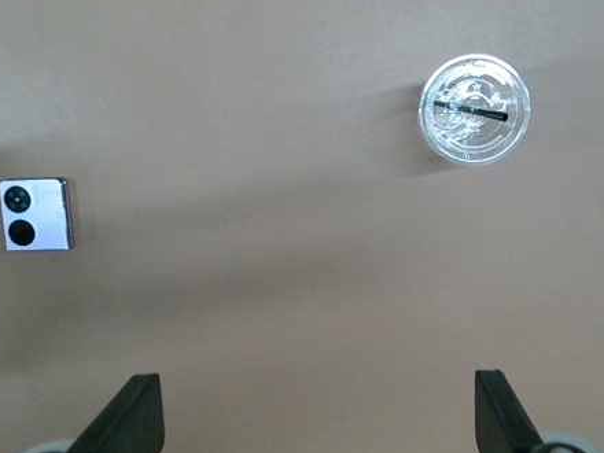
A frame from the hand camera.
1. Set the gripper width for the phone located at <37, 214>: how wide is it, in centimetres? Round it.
It's about 8 centimetres across.
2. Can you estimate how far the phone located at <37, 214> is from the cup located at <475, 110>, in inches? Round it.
Roughly 20 inches.
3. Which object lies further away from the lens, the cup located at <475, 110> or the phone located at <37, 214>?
The phone is deeper.
